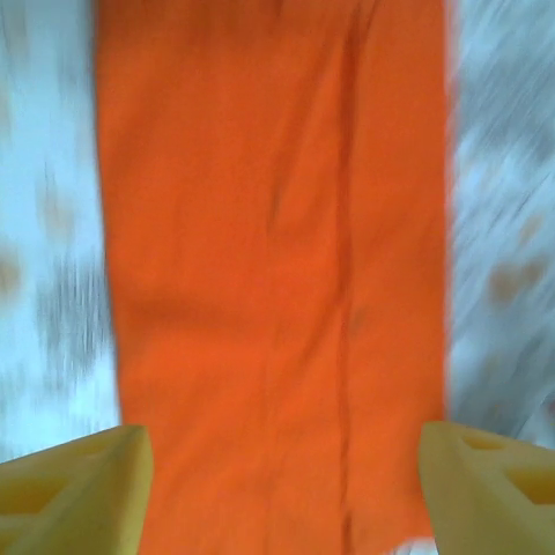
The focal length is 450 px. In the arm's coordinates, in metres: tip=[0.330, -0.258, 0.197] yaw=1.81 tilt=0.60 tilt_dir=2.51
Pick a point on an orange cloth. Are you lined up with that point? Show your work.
Orange cloth: pixel (271, 130)
Spot straight below the gripper: (137, 320)
Gap right in the picture ≈ 0.081 m
Gap up in the picture ≈ 0.108 m
Picture right, in the arm's axes = (cos(yaw), sin(yaw)) = (cos(1.81), sin(1.81)) = (-0.237, 0.972)
Picture up, in the arm's axes = (-sin(yaw), cos(yaw)) = (-0.972, -0.237)
Move = gap right × picture right + gap up × picture up = 0.081 × (-0.237, 0.972) + 0.108 × (-0.972, -0.237) = (-0.124, 0.053) m
Goal = tip + move = (0.330, -0.258) + (-0.124, 0.053) = (0.206, -0.205) m
Distance to move = √((-0.124)² + 0.053²) = 0.135 m
Lined up (within 0.02 m)? 0.135 ≥ 0.02, so no
